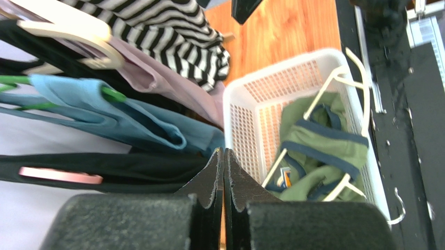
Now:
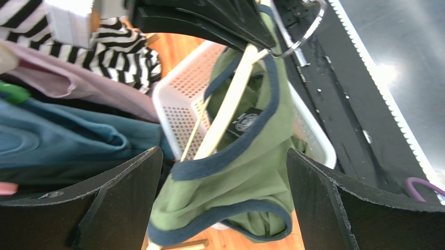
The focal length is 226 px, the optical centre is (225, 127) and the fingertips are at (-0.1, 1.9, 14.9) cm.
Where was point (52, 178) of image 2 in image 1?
[124, 170]
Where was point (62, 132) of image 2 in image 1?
[137, 126]
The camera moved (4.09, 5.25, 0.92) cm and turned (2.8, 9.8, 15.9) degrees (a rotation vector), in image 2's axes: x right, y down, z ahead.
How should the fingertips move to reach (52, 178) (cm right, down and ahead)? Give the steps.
Match in image 1: (124, 170)
Lens distortion: small
Without the rotation = (124, 170) rotated by (-2.8, -9.8, -15.9) degrees = (92, 221)
Parallax in y = 221 − 178 = 43 px
Pixels from centre = 221 − 127 = 94 px
Depth = (focal length × move down − pixels from centre × move ahead) ÷ parallax = (226 × 5.25 − 94 × 0.92) ÷ 43 = (1186.5 − 86.48) ÷ 43 = 1100.02 ÷ 43 = 25.6 cm
Right of the camera ≈ -19.9 cm
Down from the camera ≈ 5.9 cm
Offset = (right, down, depth) − fingertips = (-19.9, 5.9, 25.6) − (-0.1, 1.9, 14.9) = (-19.8, 4.0, 10.7) cm
Would the fingertips close on that exact spot? no
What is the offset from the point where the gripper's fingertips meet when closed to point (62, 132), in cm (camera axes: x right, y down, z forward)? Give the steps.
Match in image 1: (137, 126)
Lens distortion: small
Without the rotation = (137, 126) rotated by (-2.8, -9.8, -15.9) degrees = (94, 169)
Parallax in y = 169 − 132 = 37 px
Pixels from centre = 169 − 127 = 42 px
Depth = (focal length × move down − pixels from centre × move ahead) ÷ parallax = (226 × 5.25 − 42 × 0.92) ÷ 37 = (1186.5 − 38.64) ÷ 37 = 1147.86 ÷ 37 = 31.0 cm
Right of the camera ≈ -22.6 cm
Down from the camera ≈ 0.8 cm
Offset = (right, down, depth) − fingertips = (-22.6, 0.8, 31.0) − (-0.1, 1.9, 14.9) = (-22.5, -1.1, 16.1) cm
Would the fingertips close on that exact spot? no
